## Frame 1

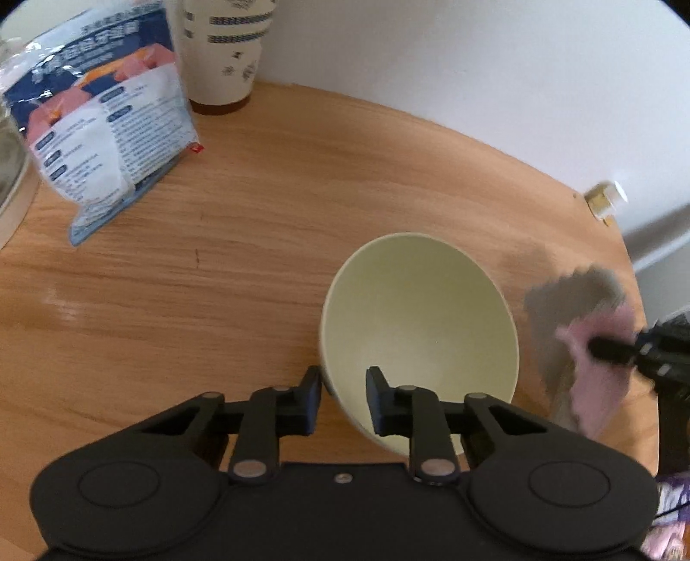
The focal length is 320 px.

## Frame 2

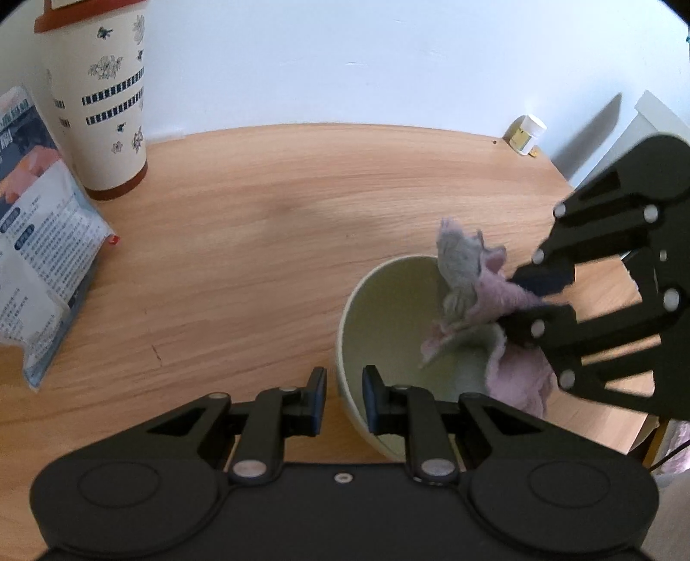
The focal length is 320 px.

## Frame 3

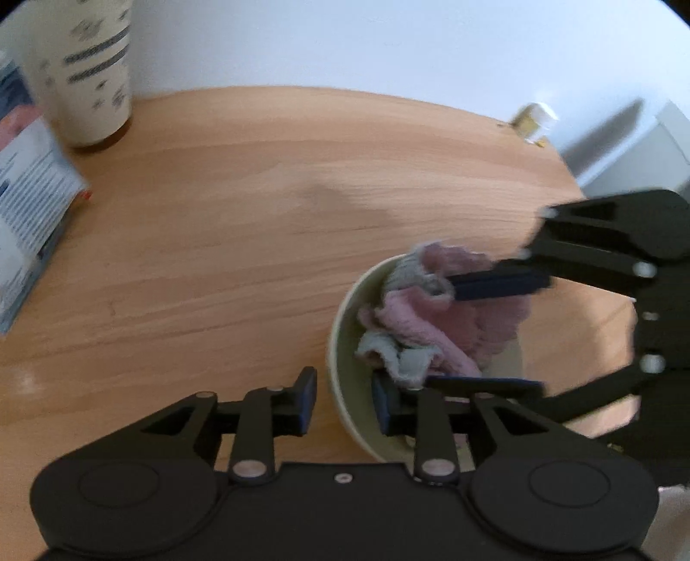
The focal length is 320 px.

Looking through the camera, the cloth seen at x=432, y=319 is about 16.8 cm away.
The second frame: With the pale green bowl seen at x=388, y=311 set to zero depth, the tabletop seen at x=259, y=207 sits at 8.8 cm.
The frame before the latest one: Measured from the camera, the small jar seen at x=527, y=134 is 45.0 cm away.
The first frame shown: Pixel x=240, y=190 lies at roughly 23.9 cm from the camera.
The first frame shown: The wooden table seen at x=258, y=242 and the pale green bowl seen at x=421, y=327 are 12.9 cm apart.
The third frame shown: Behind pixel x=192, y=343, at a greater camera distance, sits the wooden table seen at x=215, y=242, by 3.0 cm.
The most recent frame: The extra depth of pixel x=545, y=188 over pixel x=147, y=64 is 20.3 cm.
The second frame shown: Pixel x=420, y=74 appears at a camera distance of 32.8 cm.
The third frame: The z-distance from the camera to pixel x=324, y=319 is 22.3 cm.
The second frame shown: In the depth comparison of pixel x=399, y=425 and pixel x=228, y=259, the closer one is pixel x=399, y=425.
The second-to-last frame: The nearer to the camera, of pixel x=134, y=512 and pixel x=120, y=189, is pixel x=134, y=512.
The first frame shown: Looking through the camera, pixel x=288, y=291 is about 22.2 cm away.
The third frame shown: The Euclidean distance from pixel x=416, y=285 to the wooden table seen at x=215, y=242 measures 14.4 cm.
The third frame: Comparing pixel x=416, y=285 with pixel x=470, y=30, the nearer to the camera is pixel x=416, y=285.
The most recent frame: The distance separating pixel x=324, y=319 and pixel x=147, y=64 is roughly 30.4 cm.
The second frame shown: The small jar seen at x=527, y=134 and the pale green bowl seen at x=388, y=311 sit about 49.7 cm from each other.
